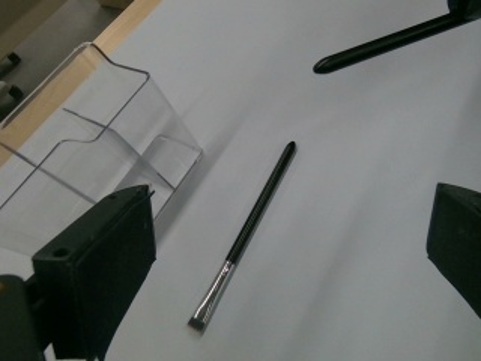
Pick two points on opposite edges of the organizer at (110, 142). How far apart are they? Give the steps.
Actual span ≈ 12.5 cm
Opposite edges: (1, 246), (159, 90)
Span in pixels = √((159 − 1)² + (246 − 90)²) = 222 px
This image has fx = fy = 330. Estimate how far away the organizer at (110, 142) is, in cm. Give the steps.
Distance from the camera = focal length × actual span ÷ span in pixels = 330 × 12.5 ÷ 222 = 18.6 cm
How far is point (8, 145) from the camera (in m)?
0.20
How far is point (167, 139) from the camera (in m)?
0.24
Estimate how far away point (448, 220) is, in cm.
8.7
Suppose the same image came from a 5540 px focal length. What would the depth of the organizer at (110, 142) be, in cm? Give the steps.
Distance from the camera = focal length × actual span ÷ span in pixels = 5540 × 12.5 ÷ 222 = 311.9 cm
